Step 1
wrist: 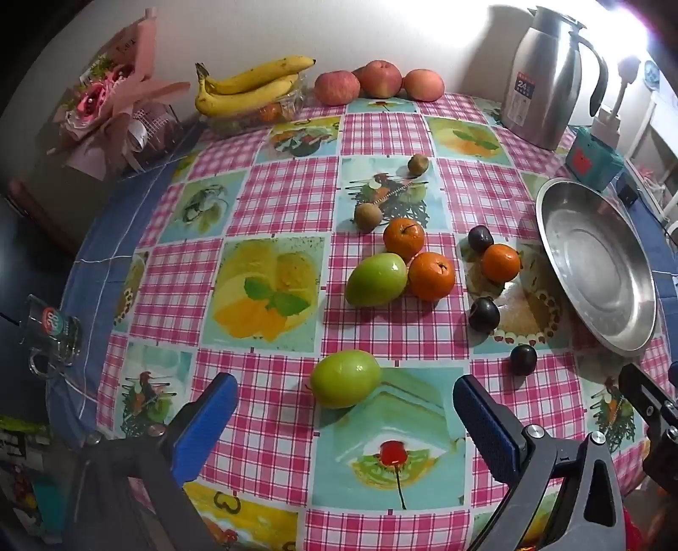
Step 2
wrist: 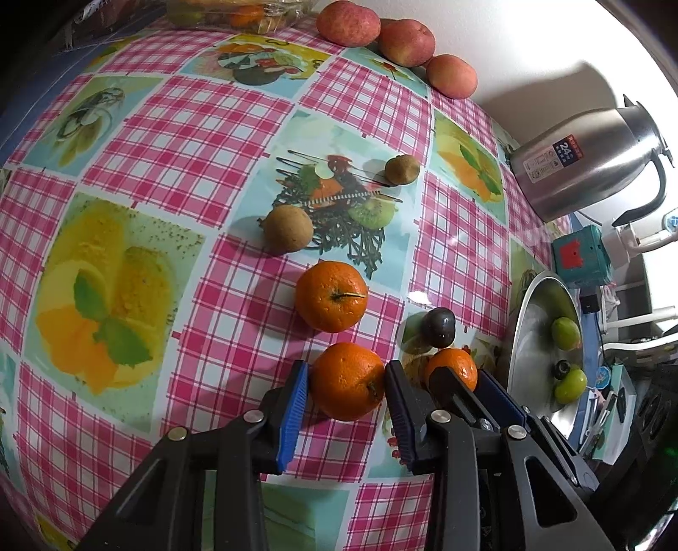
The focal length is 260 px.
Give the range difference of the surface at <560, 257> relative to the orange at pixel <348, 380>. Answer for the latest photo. About 17.1 cm
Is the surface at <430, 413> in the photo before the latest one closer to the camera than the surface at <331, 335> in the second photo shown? No
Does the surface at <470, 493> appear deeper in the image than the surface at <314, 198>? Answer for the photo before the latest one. No
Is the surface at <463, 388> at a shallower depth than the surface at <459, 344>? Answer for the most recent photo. Yes
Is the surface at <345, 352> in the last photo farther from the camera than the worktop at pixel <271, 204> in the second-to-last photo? No
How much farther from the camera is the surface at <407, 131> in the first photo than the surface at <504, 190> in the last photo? 5.3 cm
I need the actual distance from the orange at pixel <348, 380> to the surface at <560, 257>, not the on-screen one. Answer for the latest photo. About 37.2 cm
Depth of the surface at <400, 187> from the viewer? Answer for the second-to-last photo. About 27.0 cm
